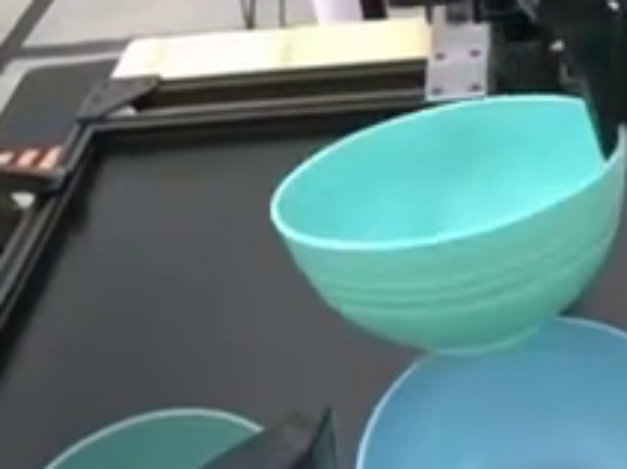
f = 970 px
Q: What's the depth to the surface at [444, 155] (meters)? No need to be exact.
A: 0.45 meters or so.
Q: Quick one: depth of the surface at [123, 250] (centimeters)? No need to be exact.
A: 74 centimeters from the camera.
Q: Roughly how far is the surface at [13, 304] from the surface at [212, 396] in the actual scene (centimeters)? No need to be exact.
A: About 18 centimeters apart.
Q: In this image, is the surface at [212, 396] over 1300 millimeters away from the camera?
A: no
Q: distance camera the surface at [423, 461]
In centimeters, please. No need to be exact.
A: 45 centimeters or so.
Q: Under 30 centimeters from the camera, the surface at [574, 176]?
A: no
